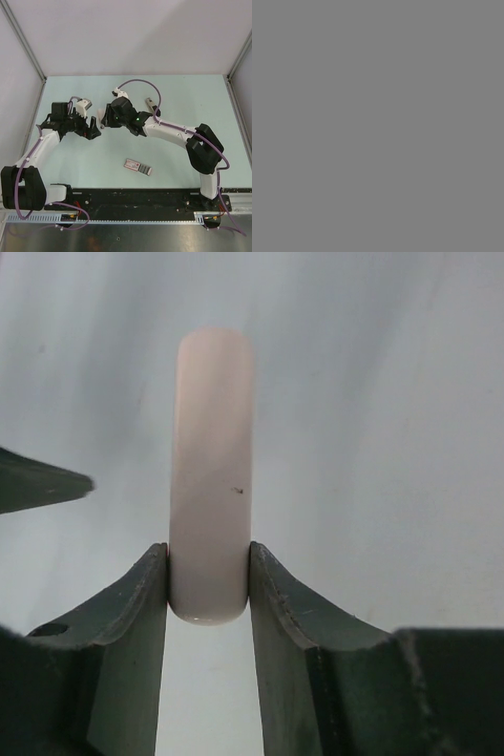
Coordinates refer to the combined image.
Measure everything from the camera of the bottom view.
### Along its longest axis, how long is the pale pink stapler at [210, 493]?
a) 31.3 cm b) 10.1 cm c) 17.8 cm
b

### How much jaw opening does the pale pink stapler at [210, 493] require?
2.8 cm

### what depth is the pale pink stapler at [210, 493] at
a) 13.9 cm b) 6.2 cm c) 9.3 cm
a

